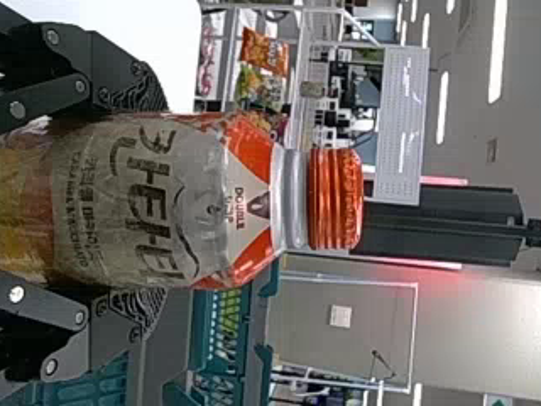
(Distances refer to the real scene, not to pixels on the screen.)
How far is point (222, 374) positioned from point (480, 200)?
54.02 inches

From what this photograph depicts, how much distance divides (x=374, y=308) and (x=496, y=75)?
325.3 cm

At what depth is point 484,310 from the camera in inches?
81.80

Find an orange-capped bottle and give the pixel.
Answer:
[249, 198]

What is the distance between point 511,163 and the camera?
3342mm

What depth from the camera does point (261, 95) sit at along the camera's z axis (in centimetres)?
160.7

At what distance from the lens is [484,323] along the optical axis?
6.802 feet

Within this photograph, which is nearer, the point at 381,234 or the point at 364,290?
the point at 381,234

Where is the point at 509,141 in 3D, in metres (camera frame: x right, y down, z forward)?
(2.389, -0.617, 3.437)

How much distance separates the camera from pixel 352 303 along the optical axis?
2.256 m

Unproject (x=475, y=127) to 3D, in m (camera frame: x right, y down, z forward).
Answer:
(2.574, -0.943, 4.355)

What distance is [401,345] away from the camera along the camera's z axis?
7.158 feet

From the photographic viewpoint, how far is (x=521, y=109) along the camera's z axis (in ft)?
10.756

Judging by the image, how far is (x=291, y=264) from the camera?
7.771 feet

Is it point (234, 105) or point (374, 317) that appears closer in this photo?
point (234, 105)

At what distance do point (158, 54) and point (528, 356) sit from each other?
8.086 ft

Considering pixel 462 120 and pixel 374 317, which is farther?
pixel 462 120

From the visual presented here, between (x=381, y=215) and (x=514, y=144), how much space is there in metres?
2.706
